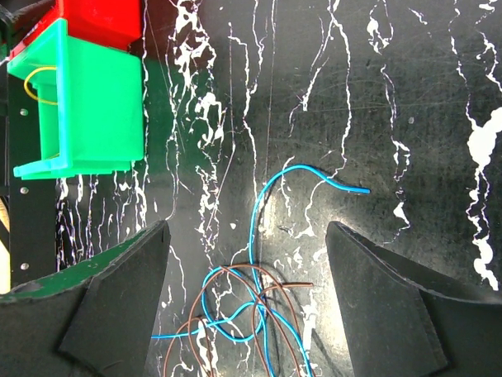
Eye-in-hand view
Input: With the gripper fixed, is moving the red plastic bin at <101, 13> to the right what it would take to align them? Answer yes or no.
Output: yes
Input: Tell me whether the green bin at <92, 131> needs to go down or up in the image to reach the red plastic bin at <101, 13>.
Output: up
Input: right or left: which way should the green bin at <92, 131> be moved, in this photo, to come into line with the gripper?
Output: right
